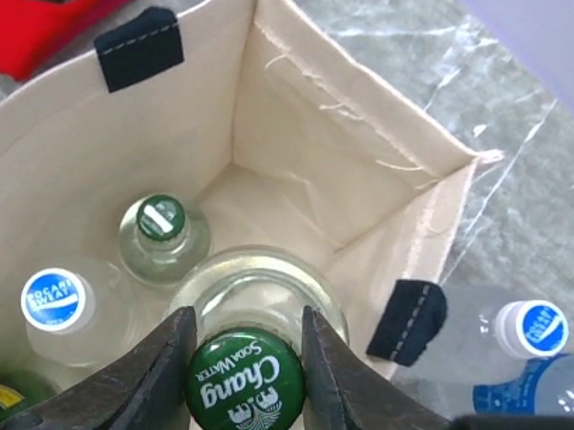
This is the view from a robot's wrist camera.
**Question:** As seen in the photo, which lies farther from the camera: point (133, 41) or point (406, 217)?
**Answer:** point (406, 217)

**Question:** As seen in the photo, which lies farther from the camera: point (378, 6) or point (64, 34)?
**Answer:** point (378, 6)

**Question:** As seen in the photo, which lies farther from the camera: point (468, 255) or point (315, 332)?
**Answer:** point (468, 255)

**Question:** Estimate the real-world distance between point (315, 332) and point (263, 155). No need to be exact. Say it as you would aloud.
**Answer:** thirty-two centimetres

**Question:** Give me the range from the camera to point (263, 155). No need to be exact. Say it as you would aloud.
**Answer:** forty-four centimetres

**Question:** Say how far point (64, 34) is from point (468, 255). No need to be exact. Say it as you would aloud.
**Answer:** forty-one centimetres

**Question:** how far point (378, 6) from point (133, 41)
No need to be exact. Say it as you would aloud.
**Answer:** forty centimetres

